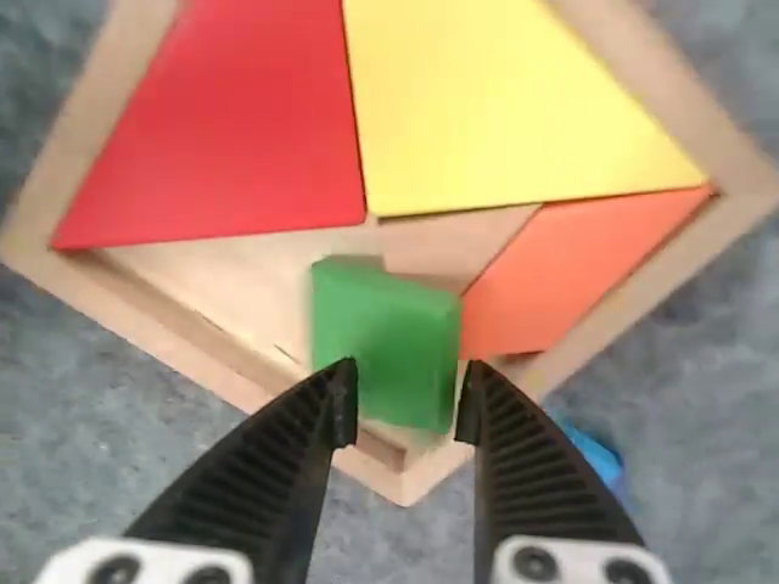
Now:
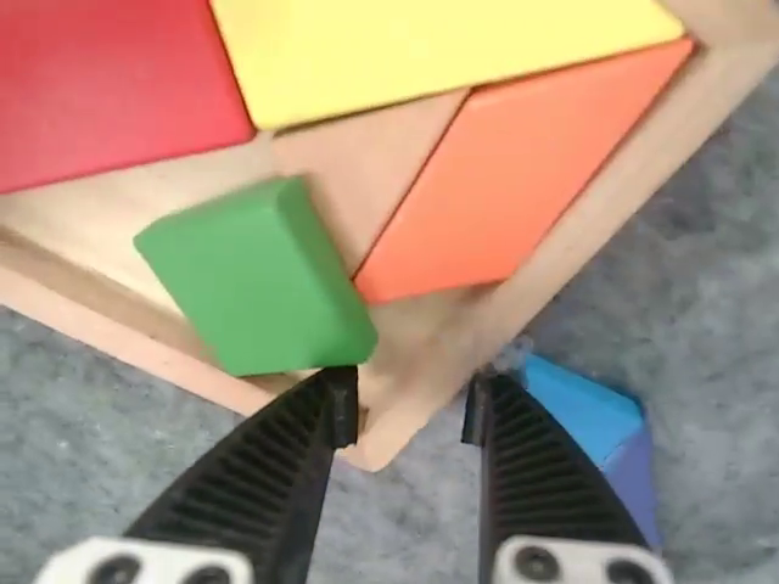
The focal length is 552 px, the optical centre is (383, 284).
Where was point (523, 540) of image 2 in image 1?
on the gripper
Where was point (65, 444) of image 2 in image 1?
[102, 447]
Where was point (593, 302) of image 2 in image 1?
[595, 369]
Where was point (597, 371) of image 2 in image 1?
[589, 426]
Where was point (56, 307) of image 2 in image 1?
[146, 325]
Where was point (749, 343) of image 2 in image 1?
[711, 415]
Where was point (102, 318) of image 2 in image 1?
[185, 338]
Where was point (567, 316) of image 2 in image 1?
[573, 379]
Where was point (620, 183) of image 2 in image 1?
[636, 281]
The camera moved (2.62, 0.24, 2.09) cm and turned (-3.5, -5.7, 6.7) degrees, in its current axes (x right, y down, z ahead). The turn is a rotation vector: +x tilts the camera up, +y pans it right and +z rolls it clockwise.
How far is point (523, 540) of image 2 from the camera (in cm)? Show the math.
In image 1: it moves with the camera, so can't triangulate
Depth ≈ 7.7 cm
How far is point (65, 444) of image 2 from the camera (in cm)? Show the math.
In image 1: (102, 447)
Lens distortion: small
Corrected for the turn = (102, 447) rotated by (3.5, 5.7, -6.7) degrees = (189, 432)
Shift in x = 189 - 65 = 124 px
Pixels from centre = 189 - 383 = -194 px
Depth = (focal length * move right - pixels from centre * move ahead) / shift = (552 * 2.62 - (-194) * 2.09) / 124 = (1446.24 - (-405.46)) / 124 = 1851.7 / 124 = 14.9 cm
